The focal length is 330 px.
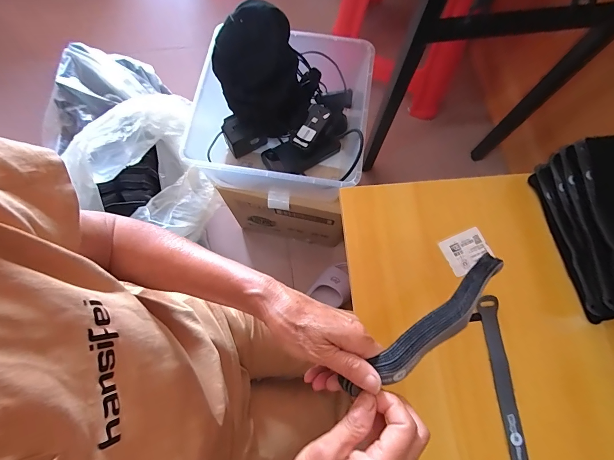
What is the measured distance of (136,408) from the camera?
23.6cm

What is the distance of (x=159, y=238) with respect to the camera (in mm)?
318

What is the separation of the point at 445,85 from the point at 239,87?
652 mm

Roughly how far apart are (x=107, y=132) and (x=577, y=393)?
2.696 ft

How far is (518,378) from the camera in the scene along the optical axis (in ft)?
1.276

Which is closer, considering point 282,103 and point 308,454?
point 308,454

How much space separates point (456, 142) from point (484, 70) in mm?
219

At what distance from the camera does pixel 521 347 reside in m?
0.397

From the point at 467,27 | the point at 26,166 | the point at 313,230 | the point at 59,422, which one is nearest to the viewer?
the point at 59,422

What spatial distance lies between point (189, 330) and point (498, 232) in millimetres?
413

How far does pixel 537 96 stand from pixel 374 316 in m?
0.668

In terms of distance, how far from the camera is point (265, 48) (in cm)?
57.9

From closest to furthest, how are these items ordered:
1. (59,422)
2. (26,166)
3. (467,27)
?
(59,422), (26,166), (467,27)

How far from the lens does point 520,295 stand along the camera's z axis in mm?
416

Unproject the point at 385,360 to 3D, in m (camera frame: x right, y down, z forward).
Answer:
(0.064, 0.107, 0.267)

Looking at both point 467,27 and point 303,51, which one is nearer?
point 467,27

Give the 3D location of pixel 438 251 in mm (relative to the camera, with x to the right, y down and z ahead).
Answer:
(172, 28, 429)

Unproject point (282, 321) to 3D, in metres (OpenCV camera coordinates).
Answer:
(-0.019, 0.073, 0.260)

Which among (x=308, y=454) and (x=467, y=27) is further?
(x=467, y=27)

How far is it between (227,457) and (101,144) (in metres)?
0.559

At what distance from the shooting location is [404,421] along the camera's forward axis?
0.780 feet

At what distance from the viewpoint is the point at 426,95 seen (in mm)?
978

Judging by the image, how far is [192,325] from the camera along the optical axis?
387 mm
